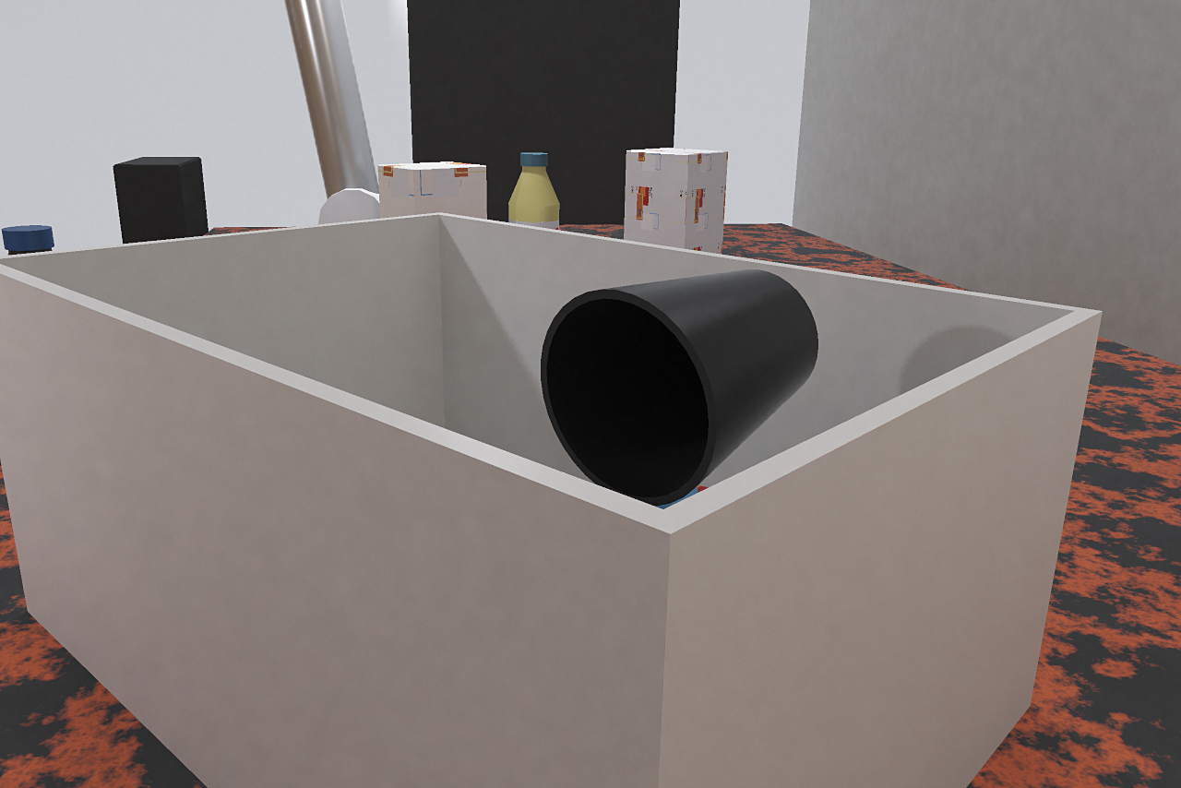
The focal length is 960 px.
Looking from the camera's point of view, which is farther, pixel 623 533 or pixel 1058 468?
pixel 1058 468

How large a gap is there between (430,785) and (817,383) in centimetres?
25.9

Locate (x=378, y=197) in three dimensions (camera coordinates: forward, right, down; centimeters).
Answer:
(102.7, -22.7, -21.1)

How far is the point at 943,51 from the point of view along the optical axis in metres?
3.94

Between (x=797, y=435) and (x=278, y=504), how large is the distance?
0.26 metres

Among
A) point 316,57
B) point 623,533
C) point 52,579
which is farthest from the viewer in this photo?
point 316,57

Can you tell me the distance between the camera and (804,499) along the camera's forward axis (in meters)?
0.20

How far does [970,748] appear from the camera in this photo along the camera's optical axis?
34.8 centimetres

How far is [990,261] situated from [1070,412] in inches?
143.38

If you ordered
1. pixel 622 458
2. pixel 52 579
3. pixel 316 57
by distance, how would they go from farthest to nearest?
pixel 316 57 → pixel 52 579 → pixel 622 458

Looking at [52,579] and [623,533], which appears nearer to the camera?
[623,533]

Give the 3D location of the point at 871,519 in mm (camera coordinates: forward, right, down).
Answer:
(234, 68, 30)

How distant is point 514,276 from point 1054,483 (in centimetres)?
30.8

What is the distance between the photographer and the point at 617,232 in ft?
5.70

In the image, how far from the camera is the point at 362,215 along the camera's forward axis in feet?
3.31

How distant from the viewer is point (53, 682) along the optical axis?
0.41m

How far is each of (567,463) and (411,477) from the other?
338mm

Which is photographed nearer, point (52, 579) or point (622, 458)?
point (622, 458)

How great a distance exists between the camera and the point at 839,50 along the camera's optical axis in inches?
191.06

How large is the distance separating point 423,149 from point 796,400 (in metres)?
1.85

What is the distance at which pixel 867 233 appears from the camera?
4.64 metres

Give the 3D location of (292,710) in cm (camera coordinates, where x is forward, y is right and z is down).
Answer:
(28.7, -8.9, 9.5)

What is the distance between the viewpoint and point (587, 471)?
33.0cm
